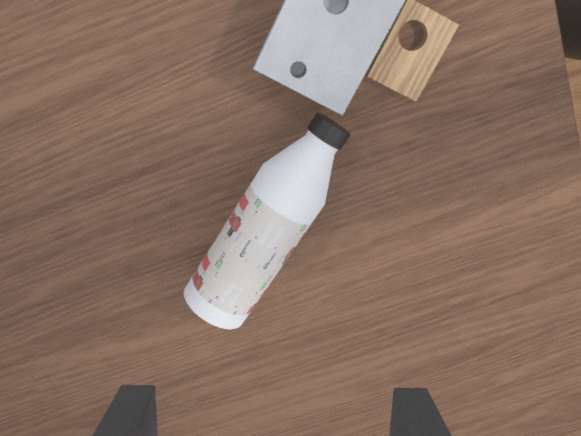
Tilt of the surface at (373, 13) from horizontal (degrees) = 0
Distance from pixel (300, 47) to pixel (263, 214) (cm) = 11.8
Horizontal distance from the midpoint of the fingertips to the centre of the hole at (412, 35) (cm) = 13.8
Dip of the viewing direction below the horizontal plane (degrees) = 68
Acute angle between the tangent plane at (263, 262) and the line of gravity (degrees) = 73
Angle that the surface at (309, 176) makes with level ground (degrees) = 23
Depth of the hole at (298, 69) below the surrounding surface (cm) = 2.0
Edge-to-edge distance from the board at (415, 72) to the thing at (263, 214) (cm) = 4.0
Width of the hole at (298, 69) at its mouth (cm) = 1.1
